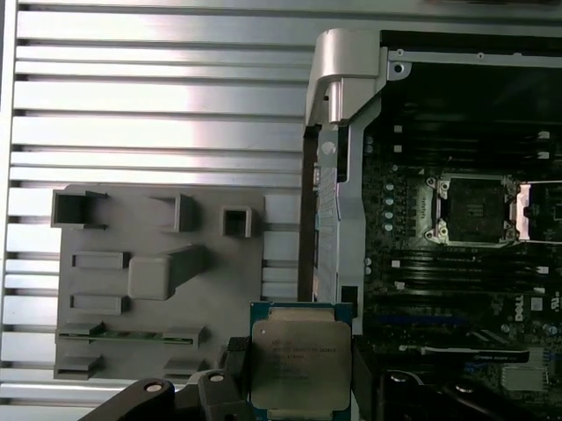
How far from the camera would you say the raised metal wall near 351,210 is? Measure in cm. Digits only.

21.5

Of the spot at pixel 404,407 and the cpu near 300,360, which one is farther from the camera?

cpu near 300,360

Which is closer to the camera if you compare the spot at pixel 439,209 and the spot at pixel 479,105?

spot at pixel 479,105

